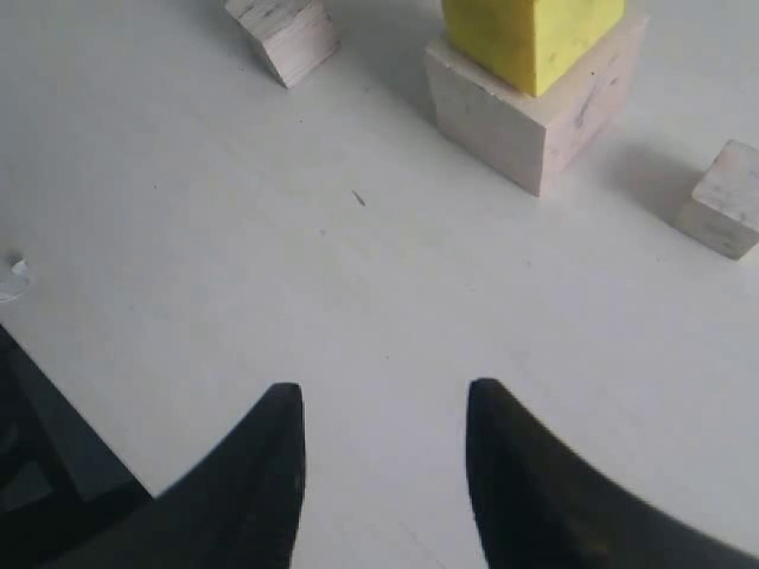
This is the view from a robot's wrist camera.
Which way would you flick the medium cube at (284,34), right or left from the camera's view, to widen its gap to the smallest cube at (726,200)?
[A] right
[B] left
B
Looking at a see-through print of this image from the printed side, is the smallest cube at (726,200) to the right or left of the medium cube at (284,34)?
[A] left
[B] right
B
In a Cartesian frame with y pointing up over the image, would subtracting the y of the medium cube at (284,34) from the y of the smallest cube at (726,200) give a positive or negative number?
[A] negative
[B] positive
A
